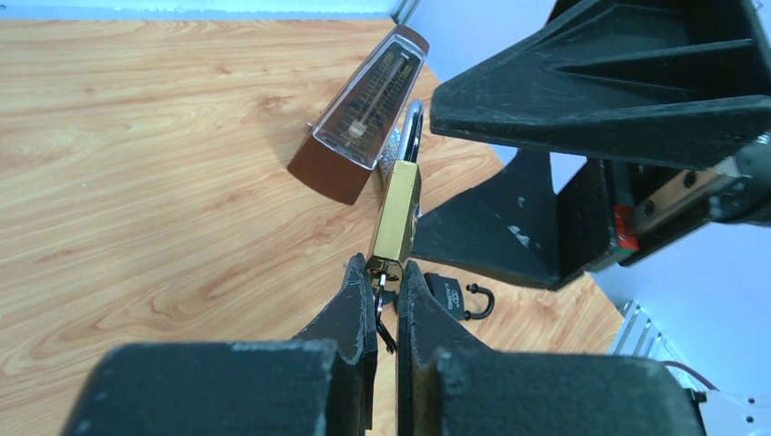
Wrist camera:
How wide is the brown metronome @ x=333, y=163 from the gripper's point of view (metres)? A rough figure will do. Tell me briefly. To grasp the brown metronome @ x=333, y=163, the gripper must open about 0.06 metres.
Estimate the physical length of the brown metronome @ x=333, y=163 from the picture. Use metres. A rough figure will do. Tell me briefly. In the real world, the longest dimension of the brown metronome @ x=333, y=163 is about 0.21 metres.
what depth is the brown metronome @ x=333, y=163 at
Use metres. A rough figure will do. Tell me briefly. In camera coordinates, the brown metronome @ x=333, y=163 has a depth of 0.44 metres.
